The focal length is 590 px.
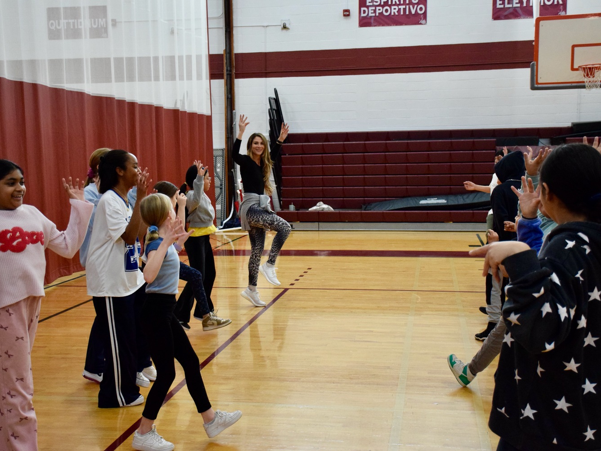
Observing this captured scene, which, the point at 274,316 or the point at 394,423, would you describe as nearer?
the point at 394,423

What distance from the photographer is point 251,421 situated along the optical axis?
294cm

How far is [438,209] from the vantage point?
12077 mm

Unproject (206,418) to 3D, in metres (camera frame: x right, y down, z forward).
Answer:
(-0.44, 0.89, 2.71)

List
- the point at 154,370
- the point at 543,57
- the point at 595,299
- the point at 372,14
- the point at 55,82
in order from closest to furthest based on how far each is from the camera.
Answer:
the point at 595,299 < the point at 154,370 < the point at 55,82 < the point at 543,57 < the point at 372,14

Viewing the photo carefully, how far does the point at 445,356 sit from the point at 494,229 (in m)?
1.02

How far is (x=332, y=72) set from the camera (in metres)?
13.2

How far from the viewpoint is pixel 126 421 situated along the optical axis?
298 cm

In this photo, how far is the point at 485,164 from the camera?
40.3 feet

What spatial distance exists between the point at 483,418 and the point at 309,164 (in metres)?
10.4

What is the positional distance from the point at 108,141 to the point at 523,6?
30.5 ft

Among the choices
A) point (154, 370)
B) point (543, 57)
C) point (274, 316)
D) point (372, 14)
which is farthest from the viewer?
point (372, 14)

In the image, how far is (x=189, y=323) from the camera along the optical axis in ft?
16.2

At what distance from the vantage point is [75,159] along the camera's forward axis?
22.7 ft

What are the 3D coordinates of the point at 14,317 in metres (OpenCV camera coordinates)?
(-1.13, 0.36, 2.30)

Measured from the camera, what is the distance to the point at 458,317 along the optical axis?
5041 millimetres

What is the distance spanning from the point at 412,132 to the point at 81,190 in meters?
11.1

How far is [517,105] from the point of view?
12.7 meters

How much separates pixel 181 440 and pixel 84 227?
1091 mm

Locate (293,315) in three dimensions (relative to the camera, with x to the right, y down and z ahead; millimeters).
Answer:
(-64, 795, 5164)

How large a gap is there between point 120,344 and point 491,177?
34.6 ft

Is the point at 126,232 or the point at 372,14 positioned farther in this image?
the point at 372,14

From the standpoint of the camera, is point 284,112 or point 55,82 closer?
point 55,82
